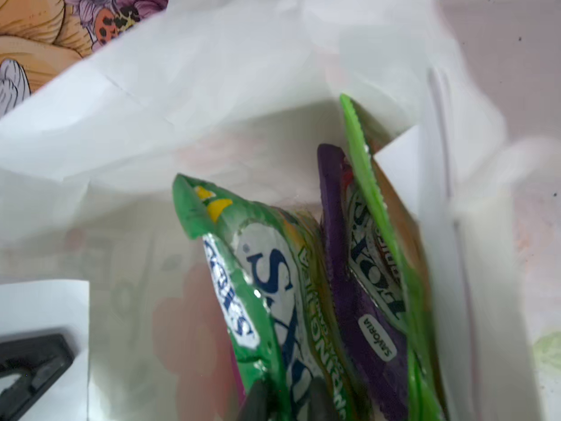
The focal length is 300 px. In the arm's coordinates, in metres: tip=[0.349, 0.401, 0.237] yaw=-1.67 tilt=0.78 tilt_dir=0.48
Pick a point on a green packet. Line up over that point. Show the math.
Green packet: at (261, 242)
Where the gripper would land: (284, 396)
Offset right in the image ≈ -0.004 m
Offset up in the image ≈ 0.045 m
Image right, in the arm's axes = (cos(yaw), sin(yaw)) = (cos(-1.67), sin(-1.67)) = (-0.099, -0.995)
Image up, in the arm's axes = (-sin(yaw), cos(yaw)) = (0.995, -0.099)
Move = offset right × image right + offset up × image up = -0.004 × (-0.099, -0.995) + 0.045 × (0.995, -0.099) = (0.045, 0.000) m
Goal = tip + move = (0.349, 0.401) + (0.045, 0.000) = (0.394, 0.401) m
Length of the move = √(0.045² + 0.000²) = 0.045 m
Lined up before the move (within 0.02 m)? 0.045 ≥ 0.02, so no
